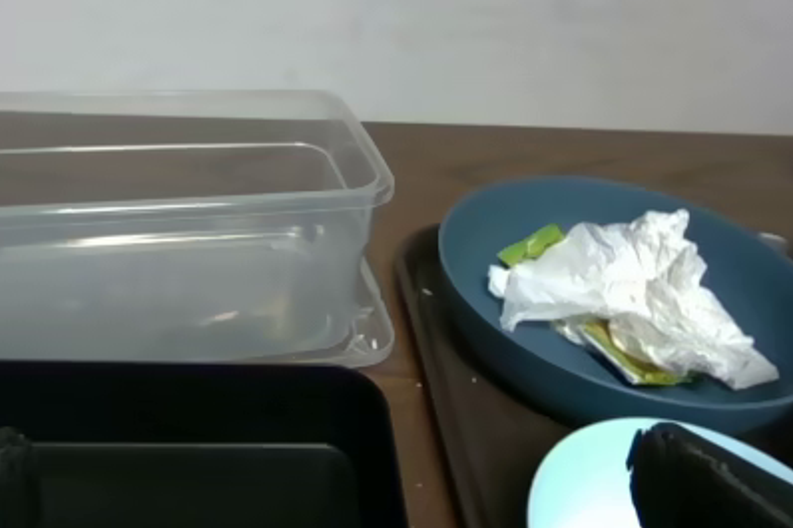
You point straight at the black tray at (x=218, y=467) after moving 0.048 meters to the left and 0.141 meters down.
Straight-line range from the fingertips to the blue plate at (x=776, y=301): 0.340 meters.
Viewed through the wrist-mounted camera, the bowl at (x=580, y=513) is displaced vertically from the gripper's boresight by 0.133 meters down.
Straight-line range from the fingertips to the brown serving tray at (x=501, y=437): 0.230 meters.
The axial distance from the jaws to the black tray at (x=218, y=467) is 0.134 meters.
The side-to-side move that centers the gripper on the bowl at (x=580, y=513) is 0.096 meters to the right.
The forward distance from the fingertips along the approach axis to the bowl at (x=580, y=513) is 0.104 meters.
